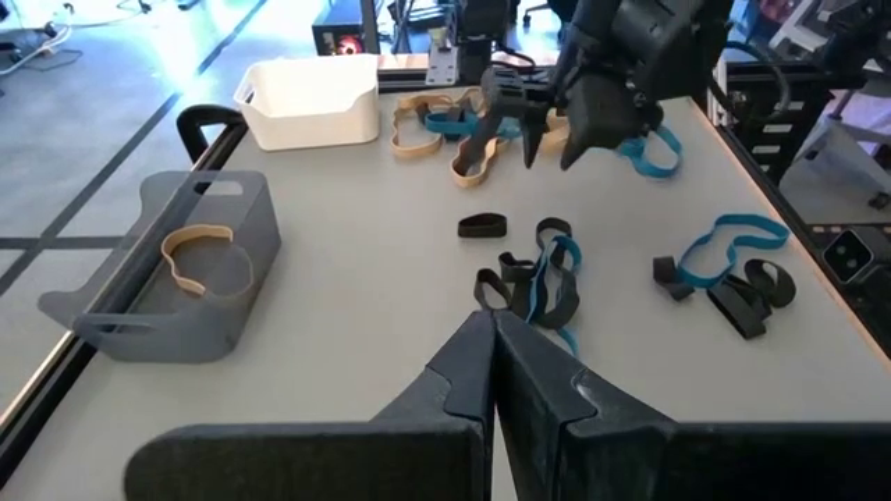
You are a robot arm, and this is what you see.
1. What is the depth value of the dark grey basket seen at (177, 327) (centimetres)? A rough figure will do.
36 cm.
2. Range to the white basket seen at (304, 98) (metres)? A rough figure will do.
0.74 m.
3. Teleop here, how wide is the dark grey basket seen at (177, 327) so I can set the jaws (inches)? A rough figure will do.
8 in.
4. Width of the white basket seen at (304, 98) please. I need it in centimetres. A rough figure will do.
18 cm.
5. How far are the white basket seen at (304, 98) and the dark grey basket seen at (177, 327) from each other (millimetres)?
491 mm.
